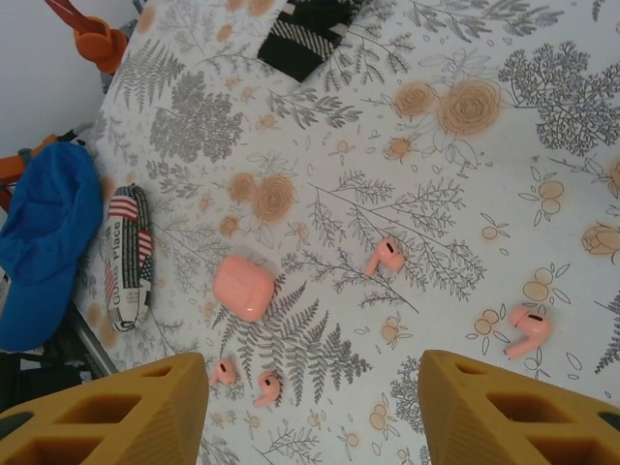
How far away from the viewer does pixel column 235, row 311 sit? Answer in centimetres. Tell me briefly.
Around 32.2 centimetres.
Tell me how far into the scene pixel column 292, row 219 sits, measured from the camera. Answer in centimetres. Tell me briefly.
About 32.7 centimetres.
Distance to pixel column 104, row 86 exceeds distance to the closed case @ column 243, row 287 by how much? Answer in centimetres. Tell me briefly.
by 29.0 centimetres
